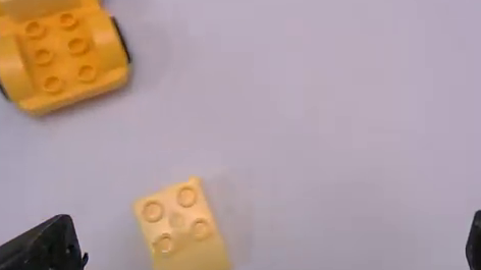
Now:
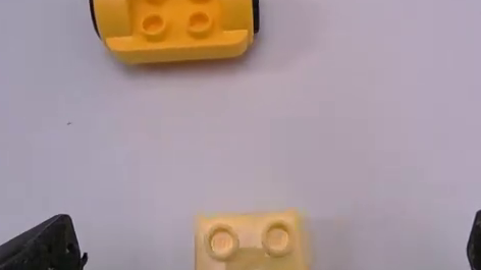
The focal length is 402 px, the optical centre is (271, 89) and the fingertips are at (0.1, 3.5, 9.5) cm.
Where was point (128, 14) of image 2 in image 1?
[30, 81]
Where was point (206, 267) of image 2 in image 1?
[147, 228]
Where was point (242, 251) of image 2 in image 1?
[166, 211]
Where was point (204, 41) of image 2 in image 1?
[94, 84]
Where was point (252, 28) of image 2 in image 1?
[127, 62]
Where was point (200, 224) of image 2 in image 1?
[136, 206]
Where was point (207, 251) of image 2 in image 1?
[145, 219]
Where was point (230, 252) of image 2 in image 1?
[160, 214]
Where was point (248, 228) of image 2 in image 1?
[166, 197]
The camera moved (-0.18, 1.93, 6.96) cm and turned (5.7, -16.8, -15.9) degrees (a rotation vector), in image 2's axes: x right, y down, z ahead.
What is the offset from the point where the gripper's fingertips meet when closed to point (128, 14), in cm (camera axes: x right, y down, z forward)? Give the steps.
Match in image 1: (30, 81)
Lens distortion: small
With the camera's turn undone = (30, 81) rotated by (-5.7, 16.8, 15.9) degrees = (174, 76)
Parallax in y = 76 - 14 = 62 px
Pixels from centre = 76 - 89 = -13 px
Depth = (focal length × move down - pixels from centre × move ahead) / parallax = (402 × 1.93 - (-13) × 6.96) / 62 = (775.86 - (-90.48)) / 62 = 866.34 / 62 = 14.0 cm
Right of the camera = (x - centre x) × depth / focal length = (128 - 271) × 14.0 / 402 = -5.0 cm
Down from the camera = (y - centre y) × depth / focal length = (14 - 89) × 14.0 / 402 = -2.6 cm
From the fingertips = (right, down, depth) - fingertips = (-5.0, -2.6, 14.0) - (0.1, 3.5, 9.5) = (-5.1, -6.1, 4.5) cm
Between the fingers? no
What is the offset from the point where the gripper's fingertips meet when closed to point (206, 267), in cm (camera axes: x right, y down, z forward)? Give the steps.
Match in image 1: (147, 228)
Lens distortion: small
With the camera's turn undone = (147, 228) rotated by (-5.7, 16.8, 15.9) degrees = (228, 242)
Parallax in y = 242 - 267 = -25 px
Pixels from centre = 242 - 89 = 153 px
Depth = (focal length × move down - pixels from centre × move ahead) / parallax = (402 × 1.93 - 153 × 6.96) / (-25) = (775.86 - 1064.88) / (-25) = -289.02 / (-25) = 11.6 cm
Right of the camera = (x - centre x) × depth / focal length = (206 - 271) × 11.6 / 402 = -1.9 cm
Down from the camera = (y - centre y) × depth / focal length = (267 - 89) × 11.6 / 402 = 5.1 cm
From the fingertips = (right, down, depth) - fingertips = (-1.9, 5.1, 11.6) - (0.1, 3.5, 9.5) = (-2.0, 1.6, 2.1) cm
Between the fingers? no
